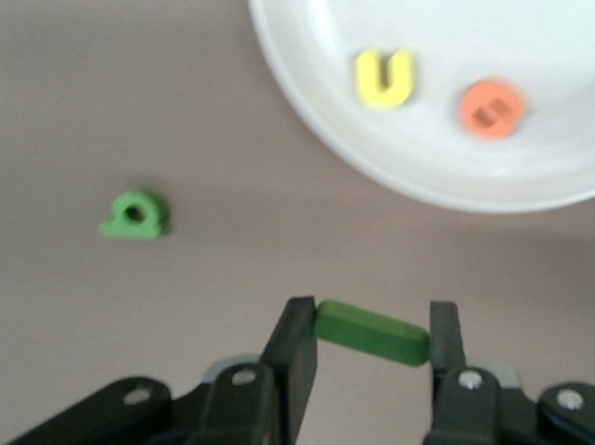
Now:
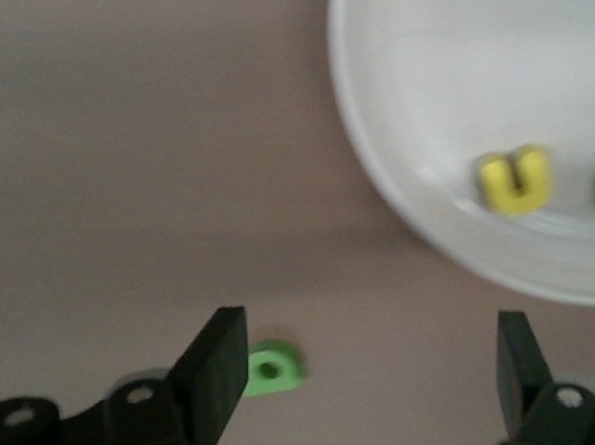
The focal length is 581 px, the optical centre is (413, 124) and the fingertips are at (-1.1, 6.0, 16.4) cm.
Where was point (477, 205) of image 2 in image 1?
[349, 93]
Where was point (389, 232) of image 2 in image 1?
[275, 109]
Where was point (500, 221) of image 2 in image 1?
[364, 112]
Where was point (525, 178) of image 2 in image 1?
[391, 76]
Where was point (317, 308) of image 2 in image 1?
[194, 165]
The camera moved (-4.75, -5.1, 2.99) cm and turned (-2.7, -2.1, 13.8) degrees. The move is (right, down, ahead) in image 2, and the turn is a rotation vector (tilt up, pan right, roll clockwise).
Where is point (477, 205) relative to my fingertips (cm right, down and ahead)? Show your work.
Match in image 1: (349, 93)
Lens distortion: small
With the camera's turn undone = (349, 93) rotated by (2.7, 2.1, -13.8) degrees = (361, 80)
Parallax in y = 80 − 205 = -125 px
Pixels from centre = 80 − 124 = -44 px
Depth = (focal length × move down − pixels from centre × move ahead) ÷ parallax = (581 × (-5.1) − (-44) × 2.99) ÷ (-125) = (-2963.1 − (-131.56)) ÷ (-125) = -2831.54 ÷ (-125) = 22.7 cm
Right of the camera = (x − centre x) × depth ÷ focal length = (477 − 413) × 22.7 ÷ 581 = 2.5 cm
Down from the camera = (y − centre y) × depth ÷ focal length = (205 − 124) × 22.7 ÷ 581 = 3.2 cm
From the fingertips = (right, down, depth) − fingertips = (2.5, 3.2, 22.7) − (-1.1, 6.0, 16.4) = (3.6, -2.8, 6.3) cm
Between the fingers? no
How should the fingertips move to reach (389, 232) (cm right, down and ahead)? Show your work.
Match in image 1: (275, 109)
Lens distortion: small
With the camera's turn undone = (275, 109) rotated by (2.7, 2.1, -13.8) degrees = (294, 113)
Parallax in y = 113 − 232 = -119 px
Pixels from centre = 113 − 124 = -11 px
Depth = (focal length × move down − pixels from centre × move ahead) ÷ parallax = (581 × (-5.1) − (-11) × 2.99) ÷ (-119) = (-2963.1 − (-32.89)) ÷ (-119) = -2930.21 ÷ (-119) = 24.6 cm
Right of the camera = (x − centre x) × depth ÷ focal length = (389 − 413) × 24.6 ÷ 581 = -1.0 cm
Down from the camera = (y − centre y) × depth ÷ focal length = (232 − 124) × 24.6 ÷ 581 = 4.6 cm
From the fingertips = (right, down, depth) − fingertips = (-1.0, 4.6, 24.6) − (-1.1, 6.0, 16.4) = (0.1, -1.4, 8.2) cm
Between the fingers? no
